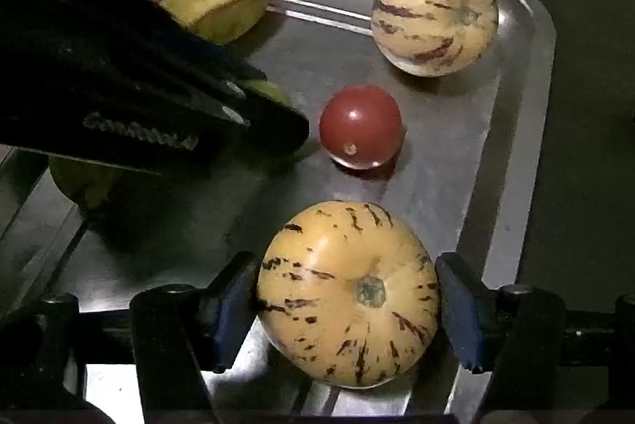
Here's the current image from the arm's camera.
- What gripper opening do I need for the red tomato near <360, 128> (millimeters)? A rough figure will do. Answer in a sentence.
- I'd estimate 30 millimeters.
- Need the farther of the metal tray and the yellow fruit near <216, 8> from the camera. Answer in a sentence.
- The yellow fruit is farther.
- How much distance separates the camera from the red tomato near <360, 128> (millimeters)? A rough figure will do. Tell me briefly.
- Looks like 194 millimeters.
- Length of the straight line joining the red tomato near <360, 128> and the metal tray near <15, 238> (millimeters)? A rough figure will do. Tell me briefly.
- About 144 millimeters apart.
